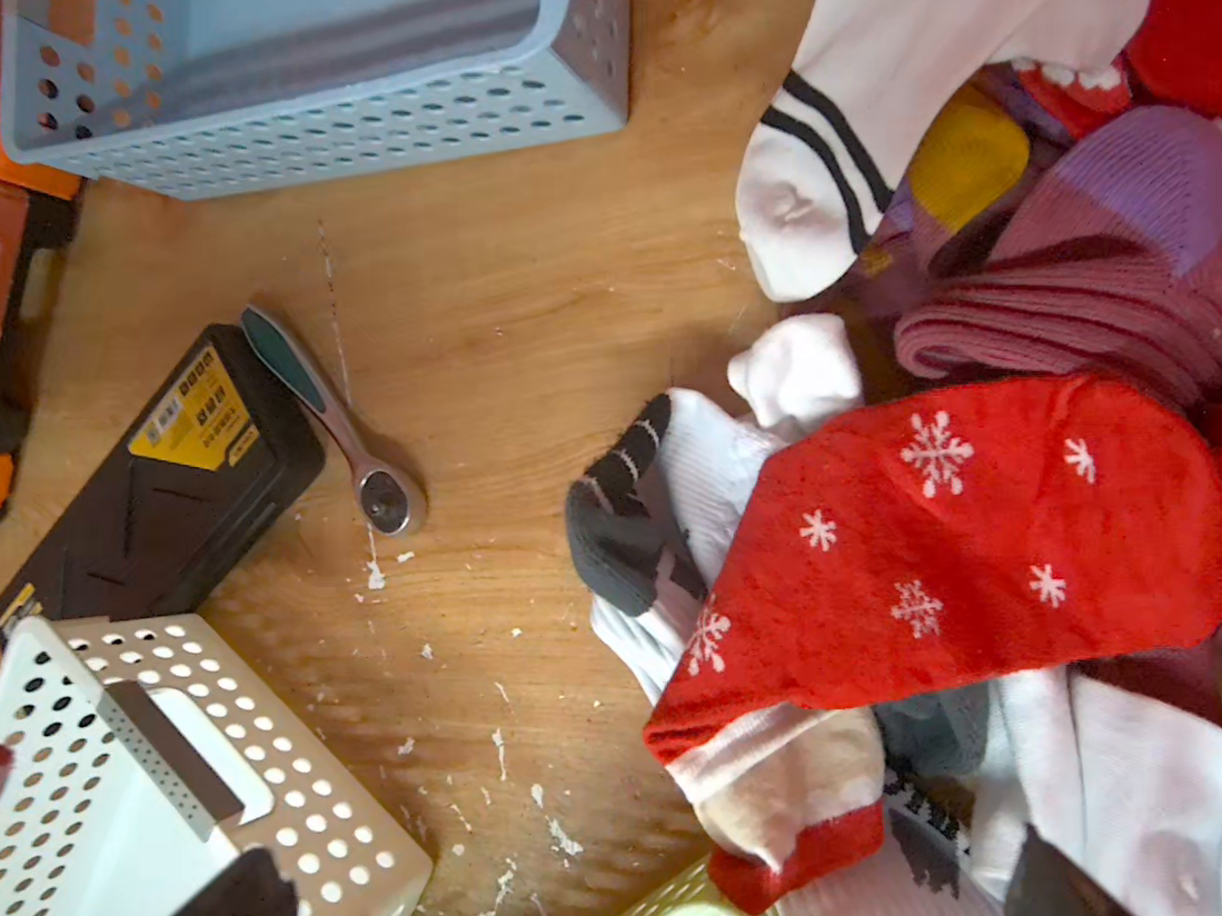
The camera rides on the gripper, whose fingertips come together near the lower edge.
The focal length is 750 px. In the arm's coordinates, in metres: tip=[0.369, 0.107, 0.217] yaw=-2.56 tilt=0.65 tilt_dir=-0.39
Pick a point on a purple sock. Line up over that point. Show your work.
Purple sock: pixel (1165, 274)
Where the gripper would land: (828, 686)
Error right in the image ≈ 0.085 m
Error up in the image ≈ 0.103 m
Image right, in the arm's axes = (cos(yaw), sin(yaw)) = (cos(-2.56), sin(-2.56)) = (-0.836, -0.549)
Image up, in the arm's axes = (-sin(yaw), cos(yaw)) = (0.549, -0.836)
Move = error right × image right + error up × image up = 0.085 × (-0.836, -0.549) + 0.103 × (0.549, -0.836) = (-0.015, -0.133) m
Goal = tip + move = (0.369, 0.107) + (-0.015, -0.133) = (0.354, -0.026) m
Length of the move = √((-0.015)² + (-0.133)²) = 0.134 m
Lined up before moving (within 0.02 m)? 0.134 ≥ 0.02, so no
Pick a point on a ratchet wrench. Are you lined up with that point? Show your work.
Ratchet wrench: pixel (346, 435)
Where the gripper would land: (828, 686)
Error right in the image ≈ -0.242 m
Error up in the image ≈ 0.078 m
Image right, in the arm's axes = (cos(yaw), sin(yaw)) = (cos(-2.56), sin(-2.56)) = (-0.836, -0.549)
Image up, in the arm's axes = (-sin(yaw), cos(yaw)) = (0.549, -0.836)
Move = error right × image right + error up × image up = -0.242 × (-0.836, -0.549) + 0.078 × (0.549, -0.836) = (0.245, 0.068) m
Goal = tip + move = (0.369, 0.107) + (0.245, 0.068) = (0.614, 0.175) m
Length of the move = √(0.245² + 0.068²) = 0.254 m
Lined up (within 0.02 m)? 0.254 ≥ 0.02, so no
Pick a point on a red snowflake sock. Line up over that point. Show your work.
Red snowflake sock: pixel (969, 540)
Where the gripper would land: (828, 686)
Error right in the image ≈ 0.036 m
Error up in the image ≈ 0.037 m
Image right, in the arm's axes = (cos(yaw), sin(yaw)) = (cos(-2.56), sin(-2.56)) = (-0.836, -0.549)
Image up, in the arm's axes = (-sin(yaw), cos(yaw)) = (0.549, -0.836)
Move = error right × image right + error up × image up = 0.036 × (-0.836, -0.549) + 0.037 × (0.549, -0.836) = (-0.010, -0.051) m
Goal = tip + move = (0.369, 0.107) + (-0.010, -0.051) = (0.359, 0.056) m
Length of the move = √((-0.010)² + (-0.051)²) = 0.052 m
Lined up before moving (within 0.02 m)? 0.052 ≥ 0.02, so no
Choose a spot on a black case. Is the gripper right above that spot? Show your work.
Black case: pixel (159, 493)
Where the gripper would land: (828, 686)
Error right in the image ≈ -0.354 m
Error up in the image ≈ 0.052 m
Image right, in the arm's axes = (cos(yaw), sin(yaw)) = (cos(-2.56), sin(-2.56)) = (-0.836, -0.549)
Image up, in the arm's axes = (-sin(yaw), cos(yaw)) = (0.549, -0.836)
Move = error right × image right + error up × image up = -0.354 × (-0.836, -0.549) + 0.052 × (0.549, -0.836) = (0.324, 0.151) m
Goal = tip + move = (0.369, 0.107) + (0.324, 0.151) = (0.693, 0.258) m
Length of the move = √(0.324² + 0.151²) = 0.357 m
Lined up (within 0.02 m)? 0.357 ≥ 0.02, so no
